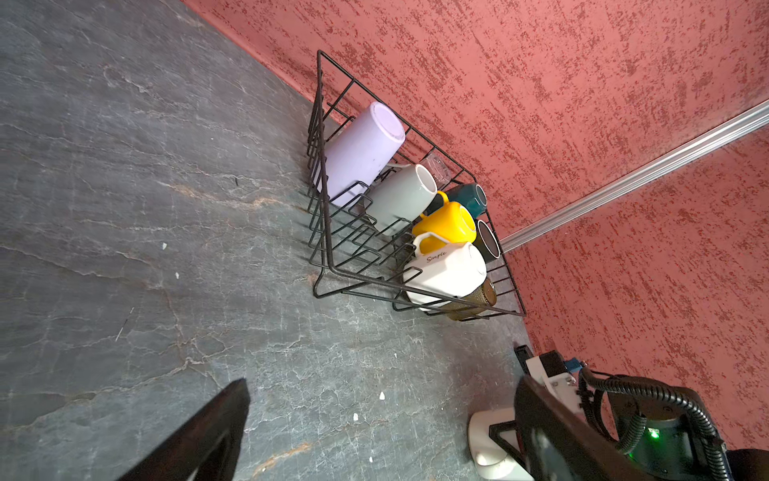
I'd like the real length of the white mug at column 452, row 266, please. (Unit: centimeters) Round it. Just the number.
10
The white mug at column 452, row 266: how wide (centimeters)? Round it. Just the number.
7
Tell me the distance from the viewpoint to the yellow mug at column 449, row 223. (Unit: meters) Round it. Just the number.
0.47
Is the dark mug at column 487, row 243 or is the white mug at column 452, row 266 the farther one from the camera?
dark mug
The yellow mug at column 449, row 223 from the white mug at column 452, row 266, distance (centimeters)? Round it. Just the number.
10
